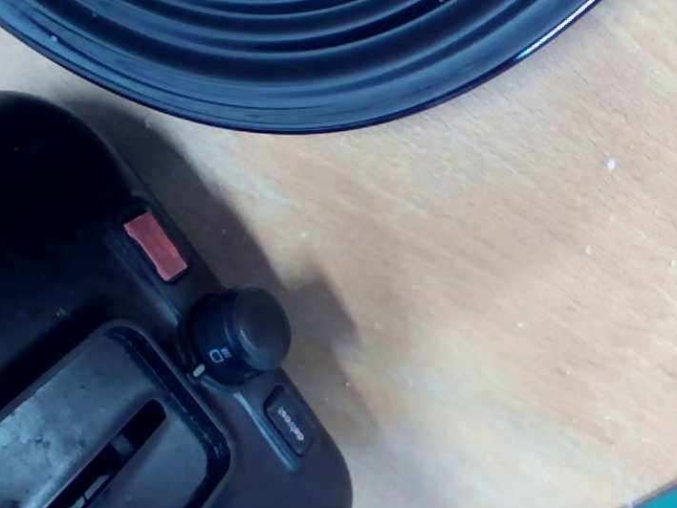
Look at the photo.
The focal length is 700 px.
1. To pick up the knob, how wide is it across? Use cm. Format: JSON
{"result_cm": 3.7}
